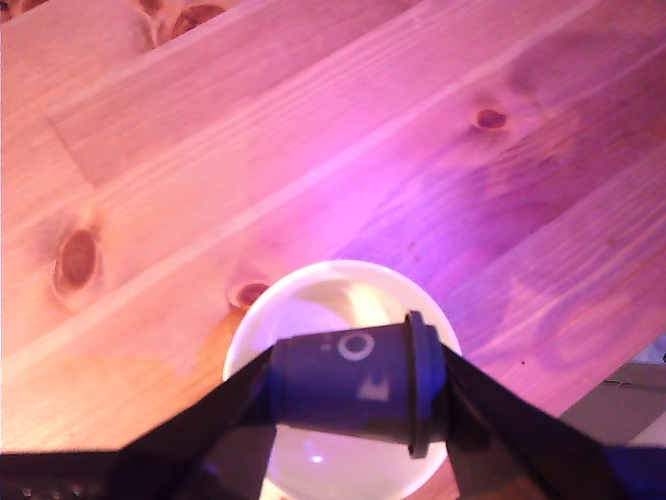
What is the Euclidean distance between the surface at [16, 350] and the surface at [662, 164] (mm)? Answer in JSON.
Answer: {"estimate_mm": 360}
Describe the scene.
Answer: A black gripper holds a dark, bluish-purple coffee capsule with pale markings on its side. Below it is a round white dish or cup on a knotty wooden plank surface. Pink and purple light falls across the wood, with a warmer orange tone on the left.
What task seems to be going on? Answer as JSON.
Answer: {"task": "moving a capsule into or out of a round white container", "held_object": "dark capsule"}
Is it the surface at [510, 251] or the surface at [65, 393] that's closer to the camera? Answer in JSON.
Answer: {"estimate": "surface at [65, 393]"}
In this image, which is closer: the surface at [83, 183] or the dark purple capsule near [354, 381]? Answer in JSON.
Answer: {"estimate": "dark purple capsule near [354, 381]"}
